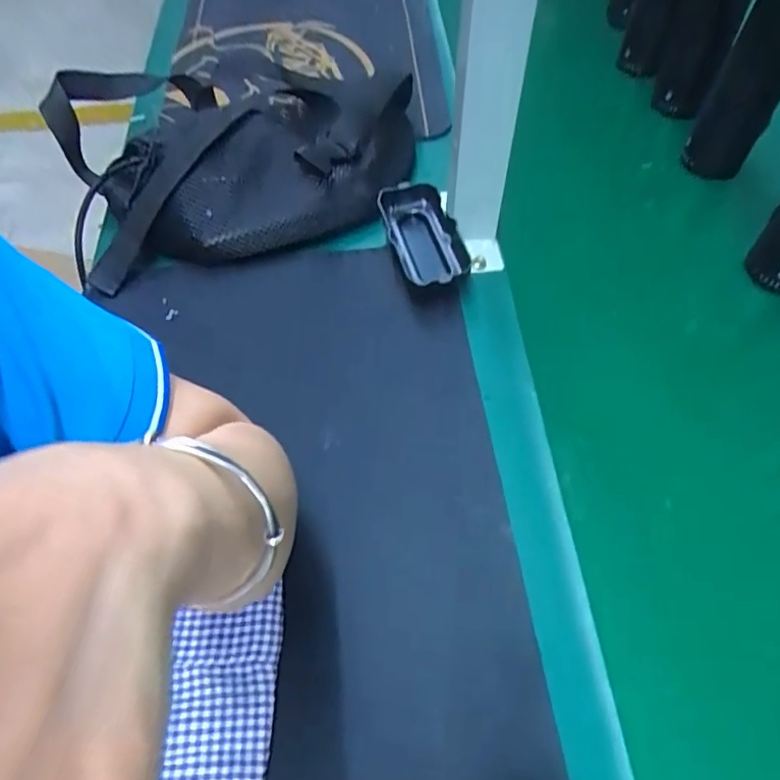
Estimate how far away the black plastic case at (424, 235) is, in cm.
46.5
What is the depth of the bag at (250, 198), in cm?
51.5
